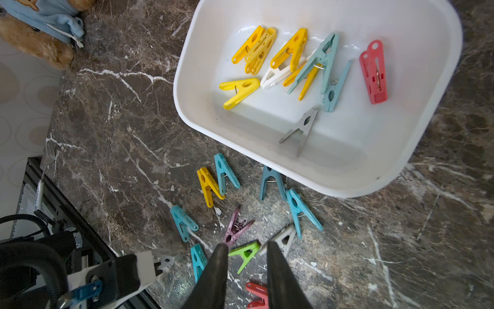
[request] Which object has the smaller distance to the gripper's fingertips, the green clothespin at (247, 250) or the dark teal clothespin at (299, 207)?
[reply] dark teal clothespin
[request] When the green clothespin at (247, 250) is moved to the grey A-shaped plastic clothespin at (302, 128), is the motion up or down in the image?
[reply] up
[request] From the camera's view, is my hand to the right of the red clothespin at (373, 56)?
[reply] nope
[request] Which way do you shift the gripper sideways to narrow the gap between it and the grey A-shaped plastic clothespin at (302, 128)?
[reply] right
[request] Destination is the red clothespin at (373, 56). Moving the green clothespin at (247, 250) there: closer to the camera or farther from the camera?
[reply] closer
